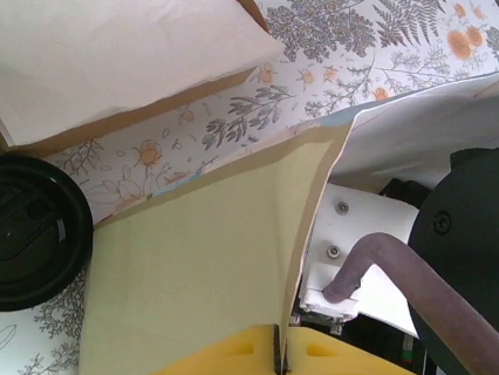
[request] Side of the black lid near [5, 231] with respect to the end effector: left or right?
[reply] The black lid near [5, 231]? left.
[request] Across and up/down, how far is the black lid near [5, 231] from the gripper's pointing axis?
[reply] It's 16.3 centimeters left and 7.5 centimeters down.
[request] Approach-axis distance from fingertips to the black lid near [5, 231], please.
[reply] Roughly 16.4 centimeters ahead of the tips.
